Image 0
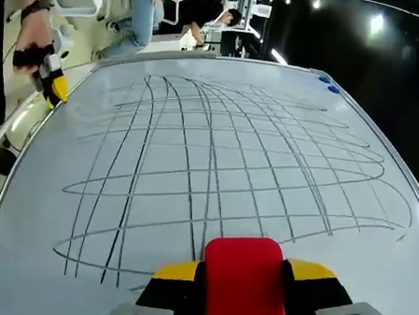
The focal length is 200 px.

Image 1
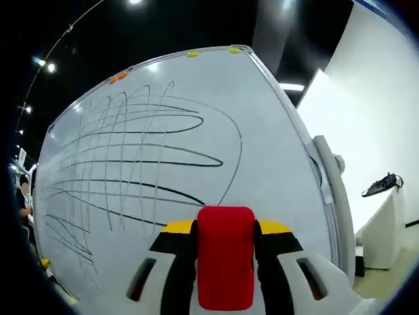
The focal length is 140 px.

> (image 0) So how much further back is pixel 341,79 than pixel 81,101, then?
1634mm
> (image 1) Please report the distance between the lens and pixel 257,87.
194mm
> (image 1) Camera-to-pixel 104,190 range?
124mm
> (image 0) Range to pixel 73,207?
149mm
